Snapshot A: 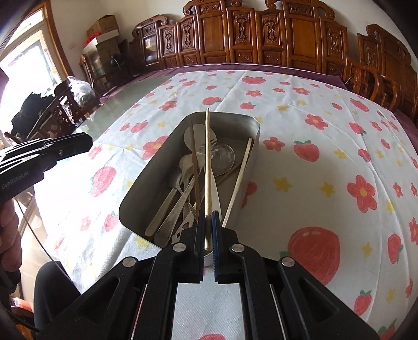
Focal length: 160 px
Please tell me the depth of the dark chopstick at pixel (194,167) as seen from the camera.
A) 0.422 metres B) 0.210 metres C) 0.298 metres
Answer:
B
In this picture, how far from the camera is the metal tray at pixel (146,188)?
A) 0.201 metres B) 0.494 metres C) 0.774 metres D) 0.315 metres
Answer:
A
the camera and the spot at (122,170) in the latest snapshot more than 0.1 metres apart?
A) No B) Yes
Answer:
B
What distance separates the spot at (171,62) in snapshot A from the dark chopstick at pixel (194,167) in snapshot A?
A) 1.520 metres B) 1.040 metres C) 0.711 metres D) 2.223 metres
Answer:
A
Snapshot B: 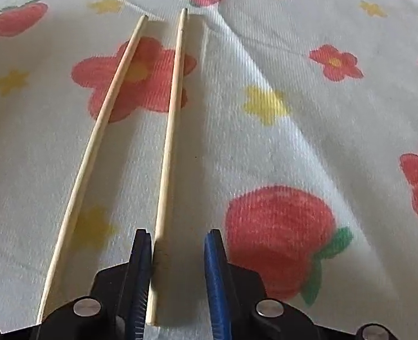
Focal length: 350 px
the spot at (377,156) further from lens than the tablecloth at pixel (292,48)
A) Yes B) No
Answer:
B
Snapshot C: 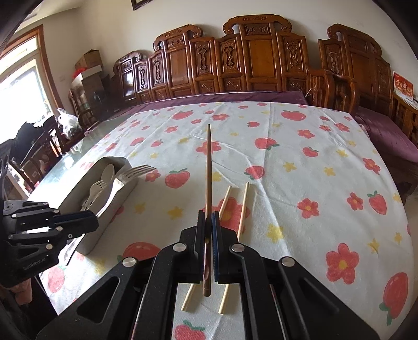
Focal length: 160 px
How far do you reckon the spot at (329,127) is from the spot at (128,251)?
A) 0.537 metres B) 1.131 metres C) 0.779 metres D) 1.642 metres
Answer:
A
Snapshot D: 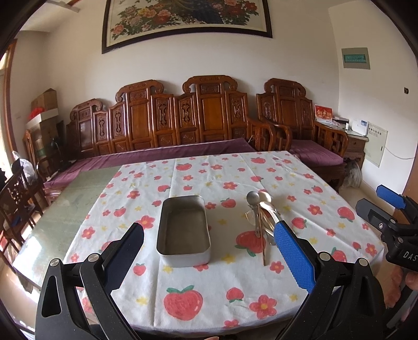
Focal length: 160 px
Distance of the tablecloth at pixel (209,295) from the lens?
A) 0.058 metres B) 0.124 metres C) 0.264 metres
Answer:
C
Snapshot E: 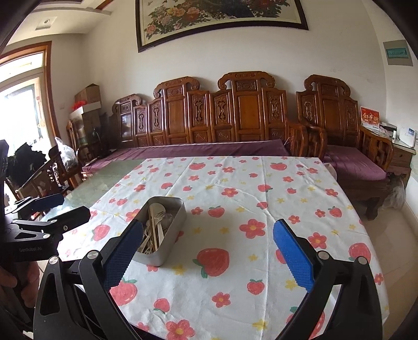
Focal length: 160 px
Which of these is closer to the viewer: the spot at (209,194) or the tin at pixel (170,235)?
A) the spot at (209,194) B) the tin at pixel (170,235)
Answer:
B
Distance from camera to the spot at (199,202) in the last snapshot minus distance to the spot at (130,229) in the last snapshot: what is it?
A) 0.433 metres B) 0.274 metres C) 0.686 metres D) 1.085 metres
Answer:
A
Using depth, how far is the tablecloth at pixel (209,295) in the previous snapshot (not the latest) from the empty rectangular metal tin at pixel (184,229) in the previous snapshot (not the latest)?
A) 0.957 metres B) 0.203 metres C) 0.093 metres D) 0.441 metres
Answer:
B
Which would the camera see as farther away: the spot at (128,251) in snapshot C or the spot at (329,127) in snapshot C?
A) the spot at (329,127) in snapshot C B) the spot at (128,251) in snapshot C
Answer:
A
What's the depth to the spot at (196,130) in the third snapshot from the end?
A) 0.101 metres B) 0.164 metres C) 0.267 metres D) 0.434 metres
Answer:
D
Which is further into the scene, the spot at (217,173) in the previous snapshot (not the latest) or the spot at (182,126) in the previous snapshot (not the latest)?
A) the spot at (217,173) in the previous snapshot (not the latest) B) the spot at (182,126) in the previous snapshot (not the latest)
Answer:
B
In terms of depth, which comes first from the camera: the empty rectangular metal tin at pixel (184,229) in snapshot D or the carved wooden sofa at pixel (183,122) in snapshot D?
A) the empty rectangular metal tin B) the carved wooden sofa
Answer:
A
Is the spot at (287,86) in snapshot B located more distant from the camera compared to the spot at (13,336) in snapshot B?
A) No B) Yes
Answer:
B
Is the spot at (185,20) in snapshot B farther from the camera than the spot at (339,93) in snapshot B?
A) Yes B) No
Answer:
A
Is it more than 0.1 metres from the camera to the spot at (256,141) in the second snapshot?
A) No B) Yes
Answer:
B
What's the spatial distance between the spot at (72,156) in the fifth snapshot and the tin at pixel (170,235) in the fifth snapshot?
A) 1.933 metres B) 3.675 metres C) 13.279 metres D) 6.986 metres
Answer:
A
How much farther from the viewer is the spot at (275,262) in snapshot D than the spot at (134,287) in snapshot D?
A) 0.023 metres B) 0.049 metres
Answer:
B
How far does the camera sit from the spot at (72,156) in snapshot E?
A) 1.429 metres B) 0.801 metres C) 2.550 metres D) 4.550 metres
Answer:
A
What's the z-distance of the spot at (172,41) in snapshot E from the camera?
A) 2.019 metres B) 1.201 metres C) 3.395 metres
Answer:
B
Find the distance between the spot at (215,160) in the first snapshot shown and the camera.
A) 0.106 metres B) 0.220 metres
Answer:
B
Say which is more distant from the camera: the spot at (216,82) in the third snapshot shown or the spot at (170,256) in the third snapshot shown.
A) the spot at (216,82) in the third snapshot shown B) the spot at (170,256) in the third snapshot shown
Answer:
A
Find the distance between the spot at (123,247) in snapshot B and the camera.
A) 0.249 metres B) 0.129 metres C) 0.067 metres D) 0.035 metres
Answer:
B
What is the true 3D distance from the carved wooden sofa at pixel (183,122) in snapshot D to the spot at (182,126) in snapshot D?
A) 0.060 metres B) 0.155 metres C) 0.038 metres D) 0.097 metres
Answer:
C
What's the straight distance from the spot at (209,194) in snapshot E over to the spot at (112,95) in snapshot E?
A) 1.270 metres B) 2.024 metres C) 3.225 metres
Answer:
B
